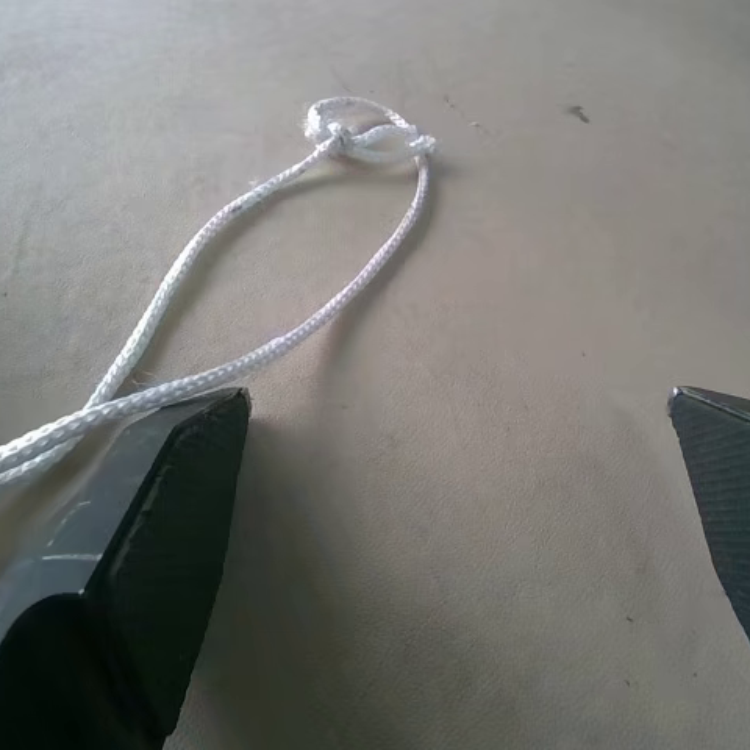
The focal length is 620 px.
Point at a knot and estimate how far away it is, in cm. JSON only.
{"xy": [327, 128], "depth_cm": 15.5}
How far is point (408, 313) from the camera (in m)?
0.126
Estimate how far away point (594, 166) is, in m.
0.169
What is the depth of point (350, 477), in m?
0.103
